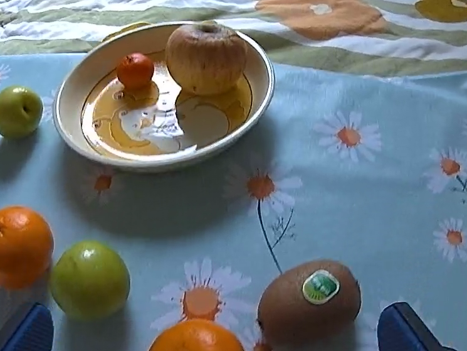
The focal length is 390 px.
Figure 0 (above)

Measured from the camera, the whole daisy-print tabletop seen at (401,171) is 0.301 meters away.
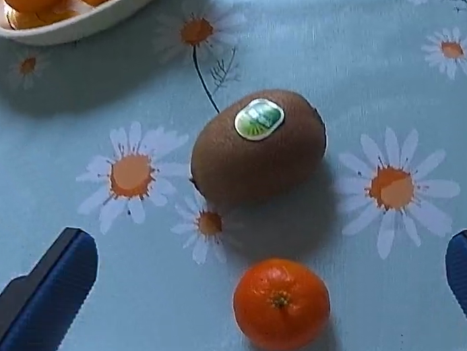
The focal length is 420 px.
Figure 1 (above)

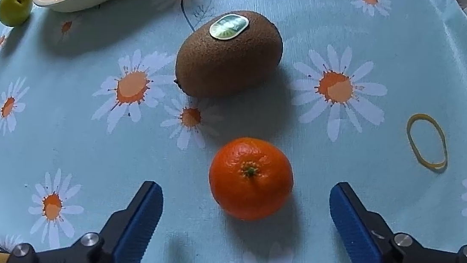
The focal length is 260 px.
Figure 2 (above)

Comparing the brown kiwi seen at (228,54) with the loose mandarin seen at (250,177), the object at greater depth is the brown kiwi.
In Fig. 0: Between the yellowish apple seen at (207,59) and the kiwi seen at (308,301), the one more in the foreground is the kiwi.
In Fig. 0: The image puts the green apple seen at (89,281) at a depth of 0.217 meters.
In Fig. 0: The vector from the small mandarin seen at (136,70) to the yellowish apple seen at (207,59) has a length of 0.082 meters.
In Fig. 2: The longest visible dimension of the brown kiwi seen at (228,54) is 0.063 meters.
